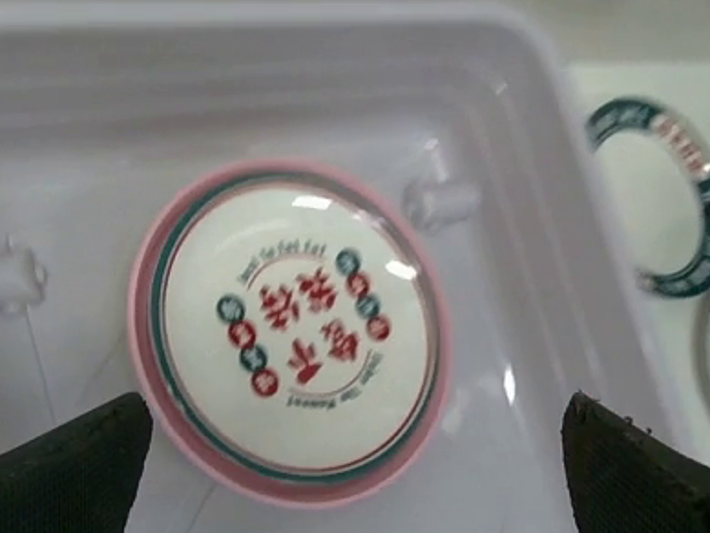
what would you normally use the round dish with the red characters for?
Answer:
it's normally used for serving or holding food.
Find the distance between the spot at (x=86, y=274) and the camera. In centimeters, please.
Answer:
approx. 40.0 cm
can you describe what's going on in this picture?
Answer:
a round white dish with a pink outer rim, a green ring and red and green markings sits in a pale grey plastic tray or bin. two dark gripper fingers reach in from the bottom corners, and another round item with a dark green patterned rim is partly visible outside the tray on the right. the view is a bit blurry.
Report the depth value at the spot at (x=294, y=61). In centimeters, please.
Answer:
approx. 40.8 cm
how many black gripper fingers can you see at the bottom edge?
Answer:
two
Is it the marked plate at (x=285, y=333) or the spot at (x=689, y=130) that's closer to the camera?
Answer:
the marked plate at (x=285, y=333)
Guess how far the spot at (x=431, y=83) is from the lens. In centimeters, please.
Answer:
approx. 48.2 cm
